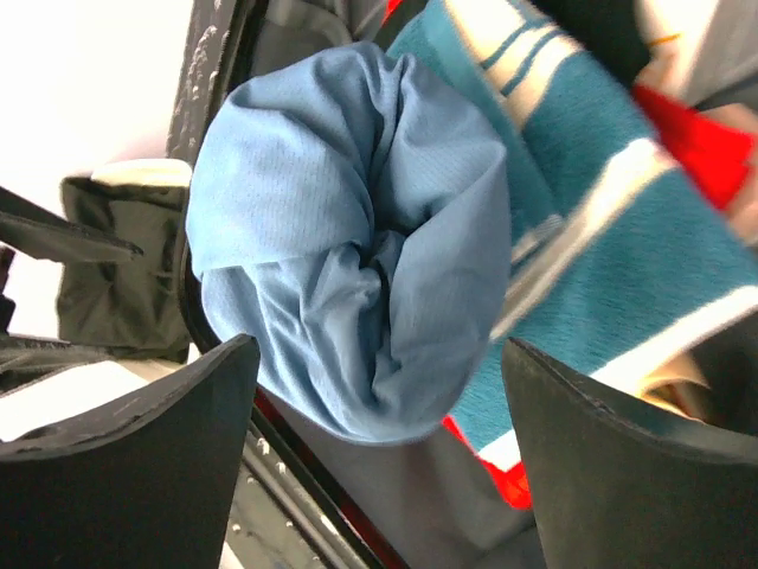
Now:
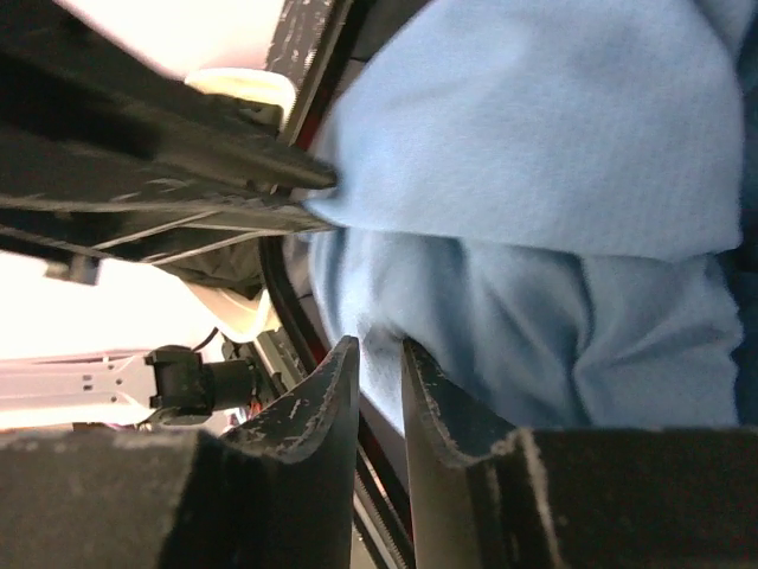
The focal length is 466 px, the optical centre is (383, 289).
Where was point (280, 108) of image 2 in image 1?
[183, 189]
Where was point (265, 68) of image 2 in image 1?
[167, 155]
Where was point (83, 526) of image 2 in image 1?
on the gripper
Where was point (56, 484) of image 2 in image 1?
on the gripper
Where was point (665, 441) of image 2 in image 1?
on the gripper
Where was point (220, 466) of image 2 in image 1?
on the gripper
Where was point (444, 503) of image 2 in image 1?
on the gripper
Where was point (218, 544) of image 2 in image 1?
on the gripper
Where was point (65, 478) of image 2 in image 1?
on the gripper
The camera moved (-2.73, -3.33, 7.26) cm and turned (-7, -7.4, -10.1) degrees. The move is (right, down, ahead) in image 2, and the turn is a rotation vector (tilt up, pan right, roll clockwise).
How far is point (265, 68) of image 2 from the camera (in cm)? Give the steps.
Match in image 1: (167, 155)
Lens distortion: small
Without the rotation = (167, 155) rotated by (7, 7.4, 10.1) degrees = (259, 68)
Disparity in x = 259 - 265 = -6 px, too small to triangulate
Depth by eye ≈ 62.9 cm
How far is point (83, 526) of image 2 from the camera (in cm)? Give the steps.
Match in image 1: it moves with the camera, so can't triangulate
Depth by eye ≈ 3.0 cm
